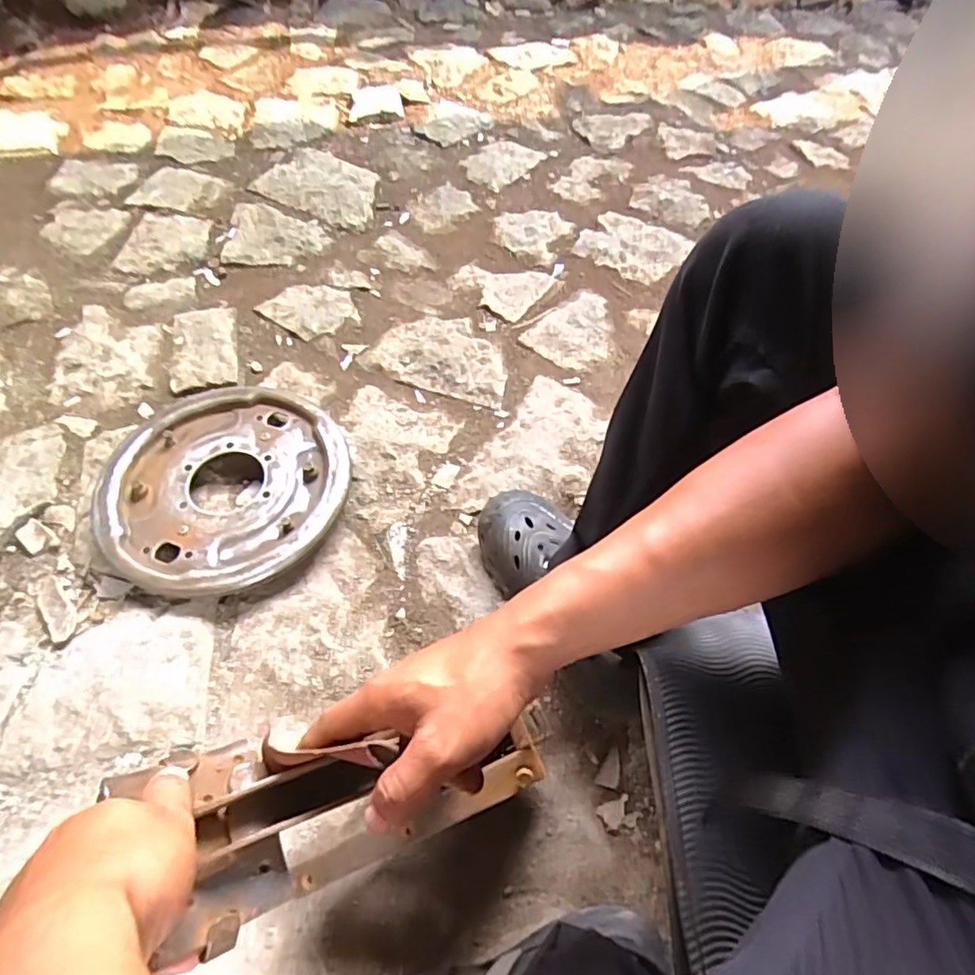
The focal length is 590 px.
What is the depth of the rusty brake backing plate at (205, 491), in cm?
74.5
